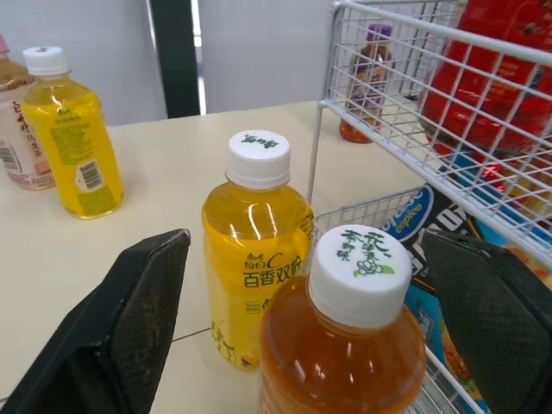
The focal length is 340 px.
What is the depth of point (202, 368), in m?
0.23
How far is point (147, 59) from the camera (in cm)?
64.2
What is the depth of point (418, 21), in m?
0.14
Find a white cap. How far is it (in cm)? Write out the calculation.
Location: (360, 271)
Edge pixels: (345, 324), (373, 228)
Size in the image = √((373 - 345)² + (324 - 228)²) = 100 px
Physical size ≈ 3.1 cm
Depth = focal length · physical size / size in the image = 340 · 3.1 / 100 = 10.5 cm
